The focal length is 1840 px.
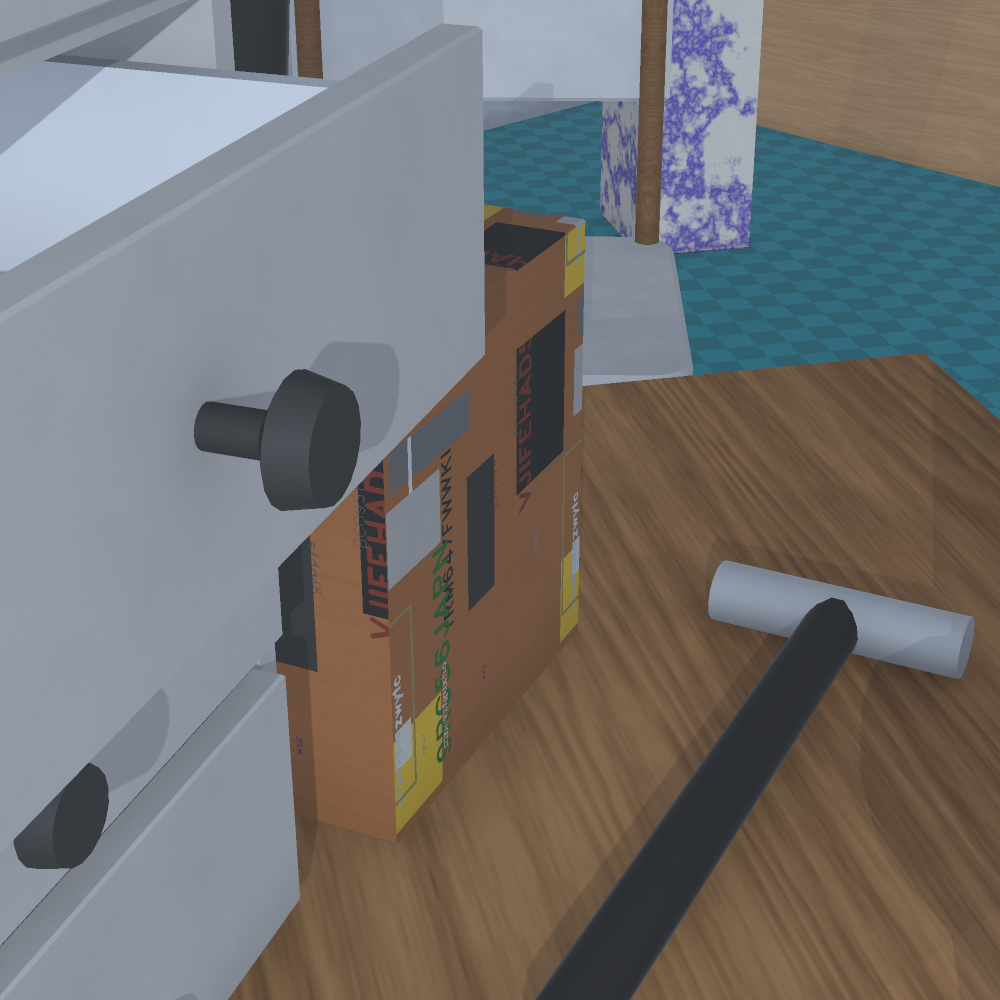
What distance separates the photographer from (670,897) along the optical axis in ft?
2.026

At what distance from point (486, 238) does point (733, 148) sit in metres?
2.769

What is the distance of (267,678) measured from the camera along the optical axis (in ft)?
1.928

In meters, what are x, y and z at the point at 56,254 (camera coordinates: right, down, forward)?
(-0.077, -0.042, 0.318)

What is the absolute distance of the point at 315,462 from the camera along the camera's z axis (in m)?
0.347

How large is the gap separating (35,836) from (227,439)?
11.6 cm

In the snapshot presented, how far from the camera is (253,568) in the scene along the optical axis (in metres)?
0.394

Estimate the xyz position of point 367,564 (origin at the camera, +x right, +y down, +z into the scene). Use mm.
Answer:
(-45, 22, 627)

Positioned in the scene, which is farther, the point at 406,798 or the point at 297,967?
the point at 406,798

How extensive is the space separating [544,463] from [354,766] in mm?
148

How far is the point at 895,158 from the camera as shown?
3.984 m

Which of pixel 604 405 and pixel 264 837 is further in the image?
pixel 604 405

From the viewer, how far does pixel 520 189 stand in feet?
12.513

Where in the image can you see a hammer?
(747, 755)

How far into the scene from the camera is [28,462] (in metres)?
0.306

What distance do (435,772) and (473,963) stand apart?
9.4 cm

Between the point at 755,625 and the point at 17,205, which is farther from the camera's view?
the point at 755,625

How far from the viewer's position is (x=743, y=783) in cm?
67.4
